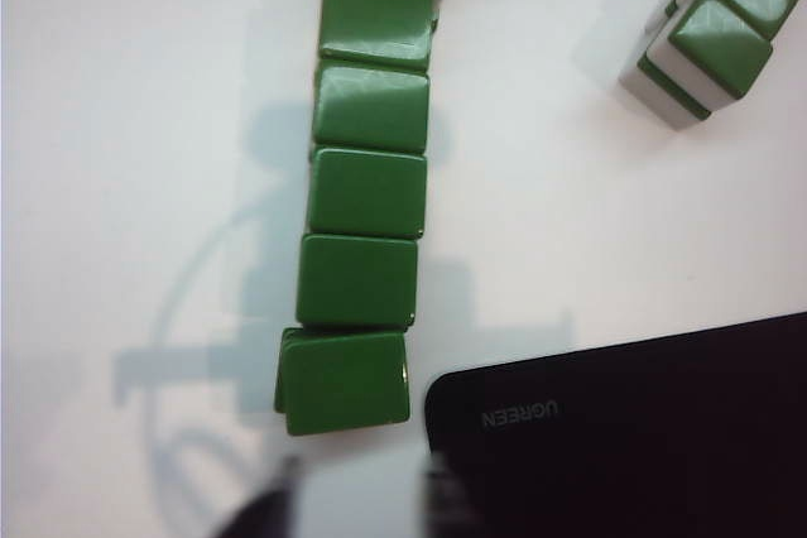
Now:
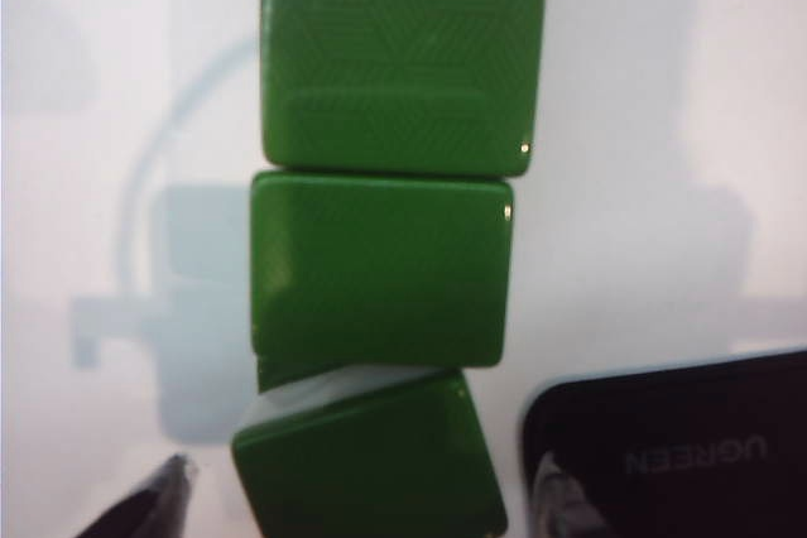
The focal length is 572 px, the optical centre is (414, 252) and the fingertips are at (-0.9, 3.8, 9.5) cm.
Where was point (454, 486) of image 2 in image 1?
[393, 386]
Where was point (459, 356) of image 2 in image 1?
[395, 318]
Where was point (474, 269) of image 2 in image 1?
[401, 278]
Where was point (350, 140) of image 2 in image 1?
[348, 219]
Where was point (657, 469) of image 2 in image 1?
[500, 423]
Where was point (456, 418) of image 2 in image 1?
[395, 349]
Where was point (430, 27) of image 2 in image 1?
[382, 175]
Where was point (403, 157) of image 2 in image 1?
[371, 227]
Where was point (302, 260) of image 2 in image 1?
[324, 273]
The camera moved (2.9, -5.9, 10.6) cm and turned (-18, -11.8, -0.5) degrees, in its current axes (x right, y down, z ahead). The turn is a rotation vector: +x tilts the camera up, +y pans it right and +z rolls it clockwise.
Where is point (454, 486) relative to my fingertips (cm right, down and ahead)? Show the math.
In image 1: (393, 386)
Lens distortion: small
Without the rotation = (393, 386) rotated by (18, 11.8, 0.5) degrees = (511, 204)
Shift in y = 204 - 486 = -282 px
Pixels from centre = 204 - 252 = -48 px
Depth = (focal length · move down - pixels from centre · move ahead) / shift = (572 · (-5.9) - (-48) · 10.6) / (-282) = (-3374.8 - (-508.8)) / (-282) = -2866 / (-282) = 10.2 cm
Right of the camera = (x - centre x) · depth / focal length = (454 - 414) · 10.2 / 572 = 0.7 cm
Down from the camera = (y - centre y) · depth / focal length = (486 - 252) · 10.2 / 572 = 4.2 cm
From the fingertips = (right, down, depth) - fingertips = (0.7, 4.2, 10.2) - (-0.9, 3.8, 9.5) = (1.6, 0.4, 0.7) cm
Between the fingers? yes
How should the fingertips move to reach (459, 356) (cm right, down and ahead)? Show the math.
In image 1: (395, 318)
Lens distortion: small
Without the rotation = (395, 318) rotated by (18, 11.8, 0.5) degrees = (516, 136)
Shift in y = 136 - 356 = -220 px
Pixels from centre = 136 - 252 = -116 px
Depth = (focal length · move down - pixels from centre · move ahead) / shift = (572 · (-5.9) - (-116) · 10.6) / (-220) = (-3374.8 - (-1229.6)) / (-220) = -2145.2 / (-220) = 9.8 cm
Right of the camera = (x - centre x) · depth / focal length = (459 - 414) · 9.8 / 572 = 0.8 cm
Down from the camera = (y - centre y) · depth / focal length = (356 - 252) · 9.8 / 572 = 1.8 cm
From the fingertips = (right, down, depth) - fingertips = (0.8, 1.8, 9.8) - (-0.9, 3.8, 9.5) = (1.7, -2.0, 0.3) cm
Between the fingers? maybe
